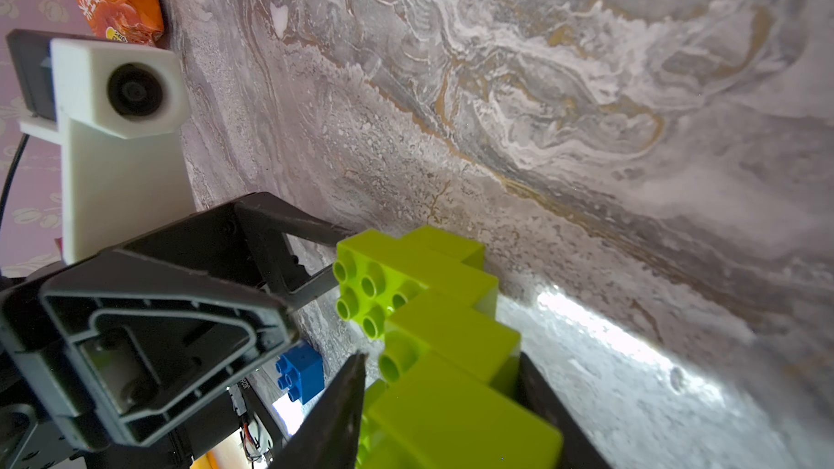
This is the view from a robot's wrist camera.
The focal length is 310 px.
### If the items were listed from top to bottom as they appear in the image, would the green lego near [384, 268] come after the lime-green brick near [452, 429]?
No.

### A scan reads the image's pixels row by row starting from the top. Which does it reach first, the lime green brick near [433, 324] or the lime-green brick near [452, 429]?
The lime green brick.

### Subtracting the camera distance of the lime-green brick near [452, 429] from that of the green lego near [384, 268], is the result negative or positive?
Positive.

